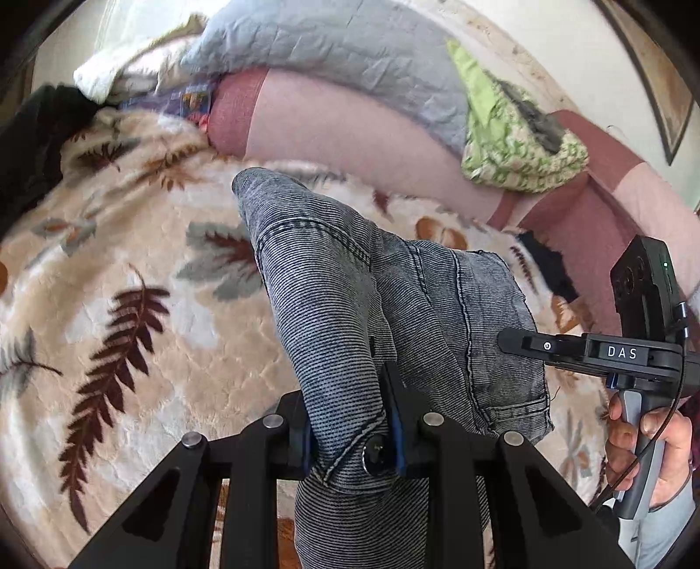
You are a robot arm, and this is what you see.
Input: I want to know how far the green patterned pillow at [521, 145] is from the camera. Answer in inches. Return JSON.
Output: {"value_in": 15.2}
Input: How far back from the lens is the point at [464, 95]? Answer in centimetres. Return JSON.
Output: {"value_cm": 38.6}
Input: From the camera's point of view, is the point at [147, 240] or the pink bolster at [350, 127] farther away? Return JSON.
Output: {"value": "pink bolster at [350, 127]"}
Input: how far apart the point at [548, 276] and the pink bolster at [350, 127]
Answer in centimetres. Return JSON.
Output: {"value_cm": 57.5}
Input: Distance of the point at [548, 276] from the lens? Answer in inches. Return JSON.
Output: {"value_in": 21.2}
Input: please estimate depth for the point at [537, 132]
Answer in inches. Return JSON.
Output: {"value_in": 16.4}
